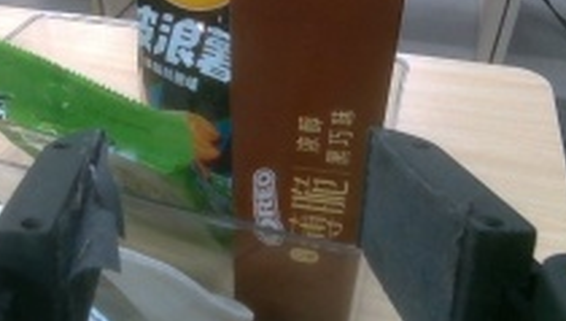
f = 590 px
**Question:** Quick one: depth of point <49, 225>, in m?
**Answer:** Estimated at 0.066 metres.

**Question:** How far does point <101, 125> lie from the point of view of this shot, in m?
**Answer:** I'd estimate 0.213 metres.

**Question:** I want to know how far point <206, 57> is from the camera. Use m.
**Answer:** Approximately 0.276 metres.

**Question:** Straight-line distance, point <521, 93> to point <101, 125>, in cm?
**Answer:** Approximately 36.1 centimetres.

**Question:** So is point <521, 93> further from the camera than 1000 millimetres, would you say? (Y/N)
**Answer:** N

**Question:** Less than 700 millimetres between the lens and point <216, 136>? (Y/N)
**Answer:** Y

